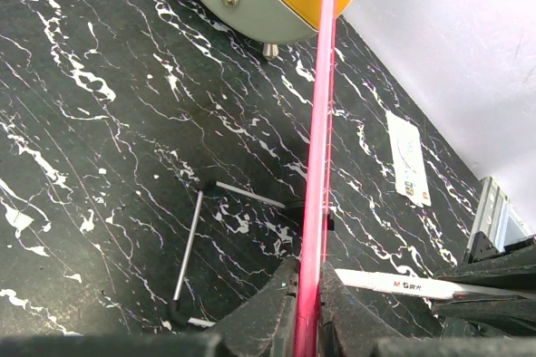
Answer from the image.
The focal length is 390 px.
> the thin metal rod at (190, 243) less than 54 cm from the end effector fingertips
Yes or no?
yes
